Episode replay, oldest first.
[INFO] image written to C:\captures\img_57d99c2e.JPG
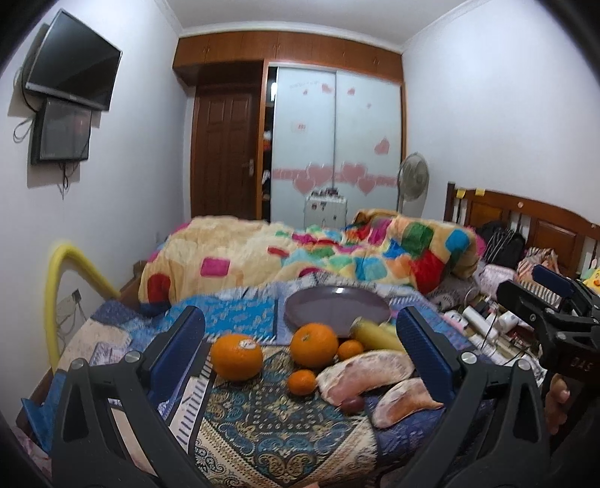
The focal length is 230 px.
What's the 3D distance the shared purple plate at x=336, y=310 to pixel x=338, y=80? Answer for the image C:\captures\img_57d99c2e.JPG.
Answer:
2.39m.
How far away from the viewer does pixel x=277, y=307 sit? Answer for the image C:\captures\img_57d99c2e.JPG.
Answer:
0.44m.
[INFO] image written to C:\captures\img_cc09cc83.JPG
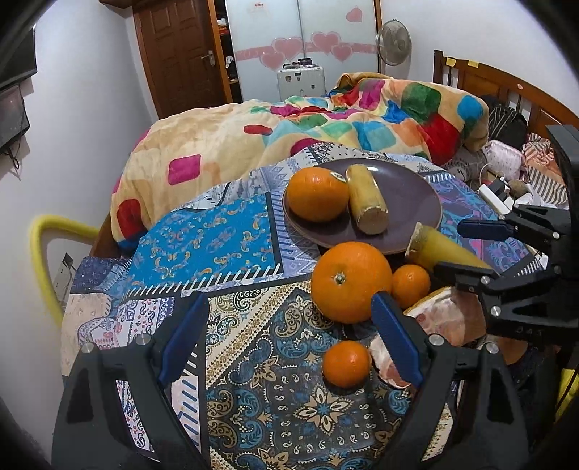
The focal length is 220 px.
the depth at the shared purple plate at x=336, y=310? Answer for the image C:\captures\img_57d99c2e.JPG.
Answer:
0.42m.
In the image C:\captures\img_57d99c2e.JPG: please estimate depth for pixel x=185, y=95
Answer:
2.20m.
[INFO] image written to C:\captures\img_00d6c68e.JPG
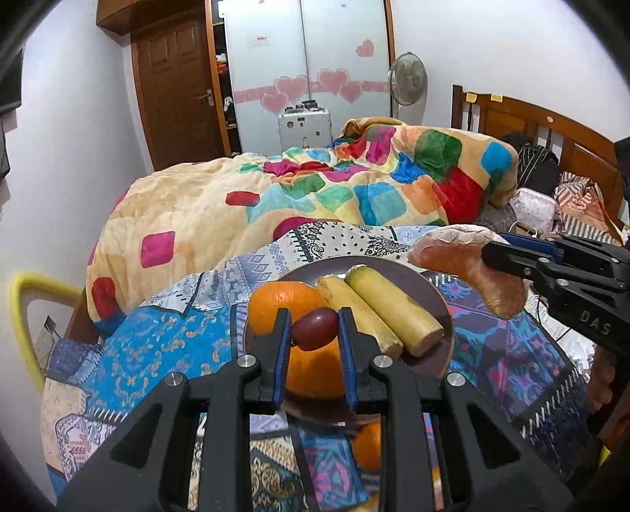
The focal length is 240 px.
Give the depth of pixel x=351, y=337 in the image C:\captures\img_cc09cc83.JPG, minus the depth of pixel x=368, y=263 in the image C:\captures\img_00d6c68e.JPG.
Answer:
-0.12m.
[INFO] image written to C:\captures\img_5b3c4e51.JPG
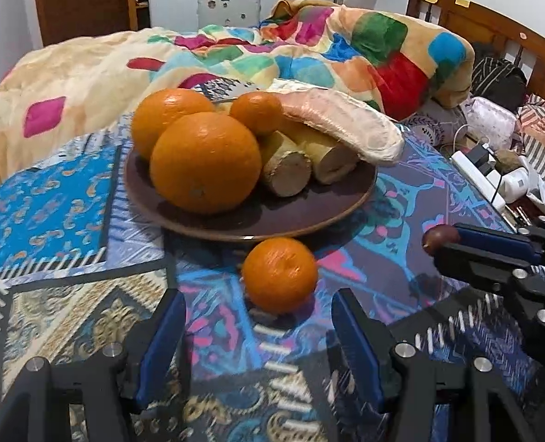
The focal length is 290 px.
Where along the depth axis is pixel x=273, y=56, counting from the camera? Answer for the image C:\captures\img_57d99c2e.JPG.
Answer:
1.76m.
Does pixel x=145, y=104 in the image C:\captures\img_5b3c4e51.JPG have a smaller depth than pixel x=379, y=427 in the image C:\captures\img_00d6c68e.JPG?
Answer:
No.
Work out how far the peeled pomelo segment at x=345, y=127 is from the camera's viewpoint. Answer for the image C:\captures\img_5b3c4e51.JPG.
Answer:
0.17m.
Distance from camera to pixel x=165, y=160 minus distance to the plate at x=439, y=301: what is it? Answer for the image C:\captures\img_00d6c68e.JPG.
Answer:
1.87m.
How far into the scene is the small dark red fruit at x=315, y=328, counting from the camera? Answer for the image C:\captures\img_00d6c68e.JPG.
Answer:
0.11m.
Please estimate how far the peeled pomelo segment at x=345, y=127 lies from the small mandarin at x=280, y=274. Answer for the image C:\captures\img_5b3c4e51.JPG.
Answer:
0.11m.
